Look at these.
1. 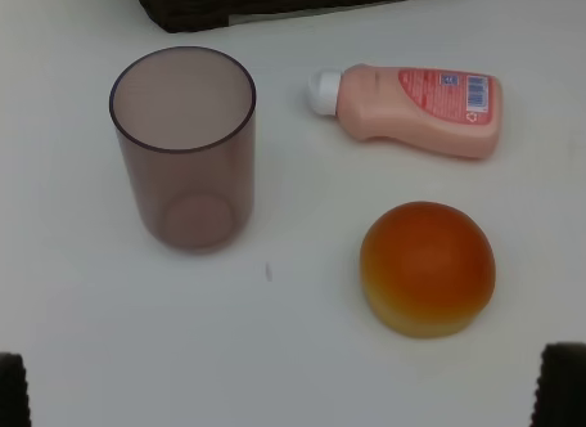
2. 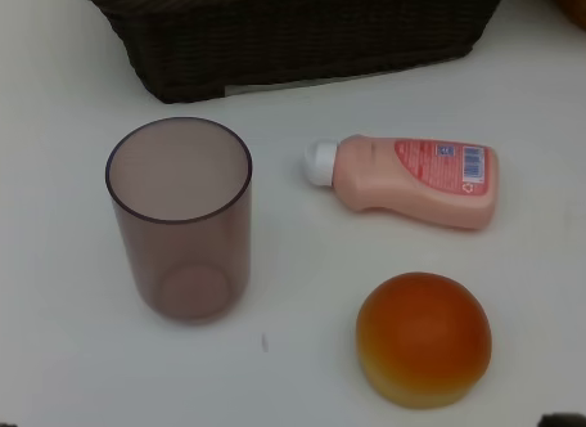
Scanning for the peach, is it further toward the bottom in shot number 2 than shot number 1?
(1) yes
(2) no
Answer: (1) yes
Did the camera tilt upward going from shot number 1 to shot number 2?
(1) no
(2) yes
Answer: (2) yes
